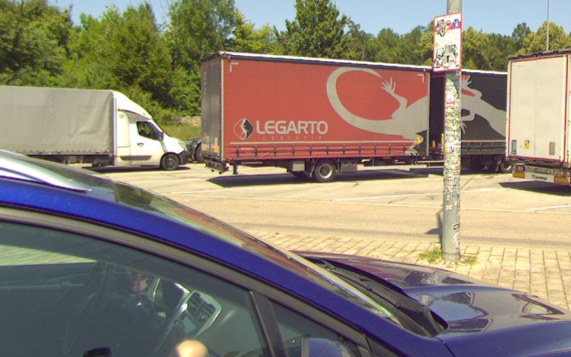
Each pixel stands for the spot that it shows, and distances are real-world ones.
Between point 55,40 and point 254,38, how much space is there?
16059 mm

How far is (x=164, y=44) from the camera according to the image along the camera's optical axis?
4179cm

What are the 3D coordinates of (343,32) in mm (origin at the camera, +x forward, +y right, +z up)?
(45268, 4756, 11356)

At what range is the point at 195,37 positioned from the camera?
136 feet

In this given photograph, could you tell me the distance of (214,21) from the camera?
137ft

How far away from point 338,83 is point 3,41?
92.0 ft

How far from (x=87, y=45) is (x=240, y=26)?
12435 millimetres

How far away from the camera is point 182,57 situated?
150 ft

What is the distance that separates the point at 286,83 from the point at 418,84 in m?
5.21

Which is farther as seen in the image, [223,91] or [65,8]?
[65,8]

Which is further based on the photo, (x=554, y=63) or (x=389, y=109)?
(x=389, y=109)

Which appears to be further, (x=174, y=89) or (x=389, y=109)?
(x=174, y=89)

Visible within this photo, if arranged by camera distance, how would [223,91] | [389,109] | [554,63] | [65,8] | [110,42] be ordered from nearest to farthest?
1. [554,63]
2. [223,91]
3. [389,109]
4. [110,42]
5. [65,8]

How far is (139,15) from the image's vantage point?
151 feet

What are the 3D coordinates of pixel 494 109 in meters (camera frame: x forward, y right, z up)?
(21.68, 8.36, 2.64)

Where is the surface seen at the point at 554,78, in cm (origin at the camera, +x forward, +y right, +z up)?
(1496, 757, 271)

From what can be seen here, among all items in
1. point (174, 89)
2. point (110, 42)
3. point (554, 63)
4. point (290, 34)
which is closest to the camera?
point (554, 63)

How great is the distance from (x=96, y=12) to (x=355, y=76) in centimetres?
3303

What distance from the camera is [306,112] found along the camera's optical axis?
18809mm

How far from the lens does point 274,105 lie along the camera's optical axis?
18357 mm

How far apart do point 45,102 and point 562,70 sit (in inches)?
721

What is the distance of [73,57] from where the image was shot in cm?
4364

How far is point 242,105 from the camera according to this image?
1796 centimetres
